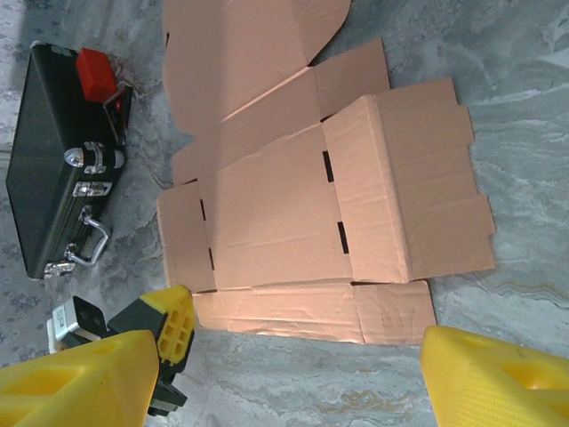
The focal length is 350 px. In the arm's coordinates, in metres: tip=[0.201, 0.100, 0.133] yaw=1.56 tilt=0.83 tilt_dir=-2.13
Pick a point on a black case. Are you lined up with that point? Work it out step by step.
Black case: at (68, 156)
Going straight down, the gripper lands at: (432, 277)
Error right in the image ≈ -0.373 m
Error up in the image ≈ 0.091 m
Image right, in the arm's axes = (cos(yaw), sin(yaw)) = (cos(1.56), sin(1.56)) = (0.011, 1.000)
Image up, in the arm's axes = (-sin(yaw), cos(yaw)) = (-1.000, 0.011)
Move = error right × image right + error up × image up = -0.373 × (0.011, 1.000) + 0.091 × (-1.000, 0.011) = (-0.095, -0.372) m
New position = tip + move = (0.201, 0.100) + (-0.095, -0.372) = (0.106, -0.272) m
Length of the move = √((-0.095)² + (-0.372)²) = 0.384 m
Lined up (within 0.02 m)? 0.384 ≥ 0.02, so no
